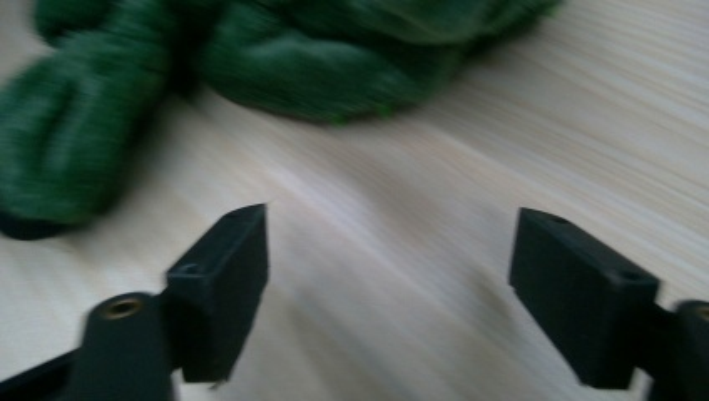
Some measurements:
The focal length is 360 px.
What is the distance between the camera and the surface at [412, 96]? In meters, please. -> 0.134 m
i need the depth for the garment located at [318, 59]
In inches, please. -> 4.9 in
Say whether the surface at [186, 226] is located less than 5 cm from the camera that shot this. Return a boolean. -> False
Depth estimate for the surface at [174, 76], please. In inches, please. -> 6.0 in
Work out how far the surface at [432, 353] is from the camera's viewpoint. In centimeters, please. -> 10.0 cm
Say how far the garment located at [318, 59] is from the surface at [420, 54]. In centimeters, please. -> 3.5 cm
